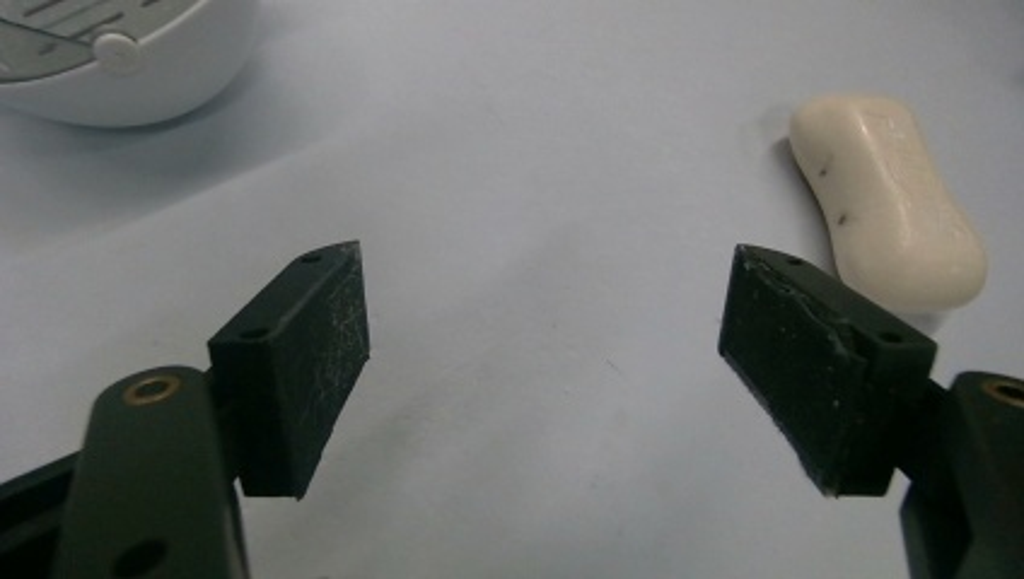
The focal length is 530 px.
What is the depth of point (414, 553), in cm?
13.3
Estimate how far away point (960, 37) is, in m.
0.290
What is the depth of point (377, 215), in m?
0.174
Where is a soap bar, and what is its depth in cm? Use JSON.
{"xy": [889, 201], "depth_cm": 18.1}
